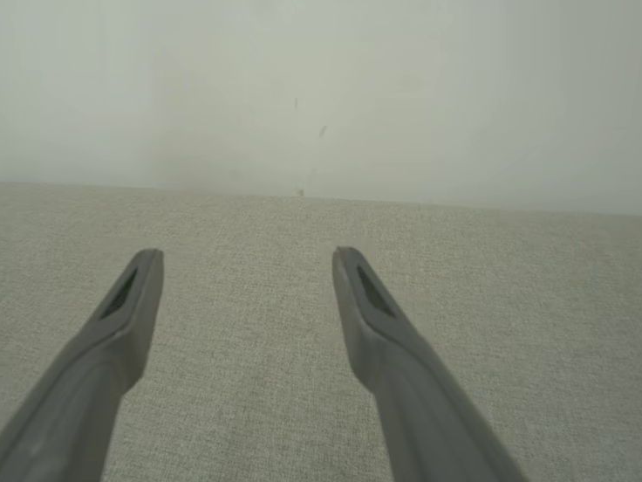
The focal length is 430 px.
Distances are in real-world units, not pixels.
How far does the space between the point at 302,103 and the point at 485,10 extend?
202 mm

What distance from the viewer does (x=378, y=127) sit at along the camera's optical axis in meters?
0.50

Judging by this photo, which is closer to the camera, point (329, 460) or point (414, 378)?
point (414, 378)

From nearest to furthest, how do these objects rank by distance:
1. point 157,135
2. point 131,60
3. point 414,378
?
1. point 414,378
2. point 131,60
3. point 157,135

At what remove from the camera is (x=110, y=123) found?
0.53 metres

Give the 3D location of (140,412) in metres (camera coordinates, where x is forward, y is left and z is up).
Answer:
(0.213, 0.093, -0.089)

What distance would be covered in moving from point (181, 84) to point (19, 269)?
0.955 feet

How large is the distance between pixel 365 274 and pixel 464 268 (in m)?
0.23

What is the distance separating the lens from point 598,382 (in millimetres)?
242

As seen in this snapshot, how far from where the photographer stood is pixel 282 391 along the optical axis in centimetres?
22.6

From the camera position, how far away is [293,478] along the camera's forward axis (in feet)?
0.64

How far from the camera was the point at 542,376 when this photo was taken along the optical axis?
24.4 centimetres

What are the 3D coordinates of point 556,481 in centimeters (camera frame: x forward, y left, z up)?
(20.4, -10.2, -10.5)

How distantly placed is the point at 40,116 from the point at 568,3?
0.63 metres

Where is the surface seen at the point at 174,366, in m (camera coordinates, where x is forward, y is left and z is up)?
(0.234, 0.082, -0.070)

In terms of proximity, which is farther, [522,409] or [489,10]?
[489,10]

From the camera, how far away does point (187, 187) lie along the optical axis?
0.58 m

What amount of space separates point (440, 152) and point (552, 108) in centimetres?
11.7

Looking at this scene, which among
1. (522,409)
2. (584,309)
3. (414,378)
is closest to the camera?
(414,378)

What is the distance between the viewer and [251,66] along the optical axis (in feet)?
1.52

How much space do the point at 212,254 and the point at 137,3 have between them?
0.32m

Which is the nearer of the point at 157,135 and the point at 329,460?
the point at 329,460

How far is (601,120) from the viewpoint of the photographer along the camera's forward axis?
1.533 feet
